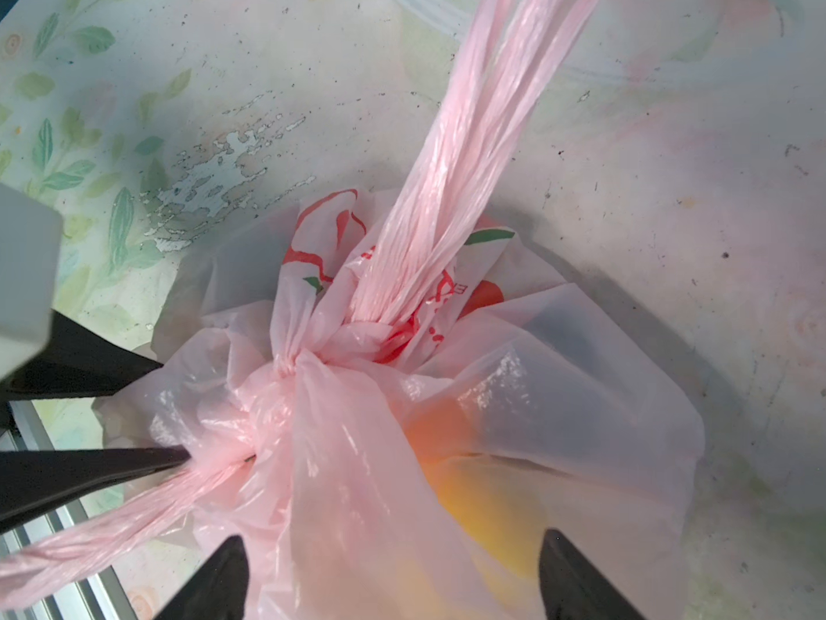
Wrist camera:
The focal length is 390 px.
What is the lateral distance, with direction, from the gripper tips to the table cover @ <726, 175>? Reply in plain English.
Something like 0.188 meters to the right.
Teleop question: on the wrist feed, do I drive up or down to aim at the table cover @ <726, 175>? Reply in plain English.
Shift up, then it points at the table cover @ <726, 175>.
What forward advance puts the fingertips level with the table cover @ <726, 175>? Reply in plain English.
Around 0.167 meters to go.
